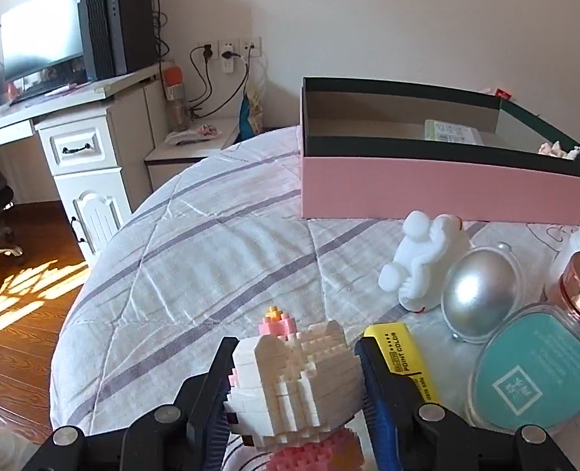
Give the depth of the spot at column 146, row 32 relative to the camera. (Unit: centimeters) Roughly 107.9 cm.
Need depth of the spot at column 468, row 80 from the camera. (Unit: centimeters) Roughly 125.1 cm.
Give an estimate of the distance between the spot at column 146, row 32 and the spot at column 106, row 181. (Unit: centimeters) Roughly 59.8 cm.
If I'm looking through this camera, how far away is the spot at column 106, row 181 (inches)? Roughly 39.6 in.
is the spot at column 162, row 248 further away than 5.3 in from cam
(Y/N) Y.
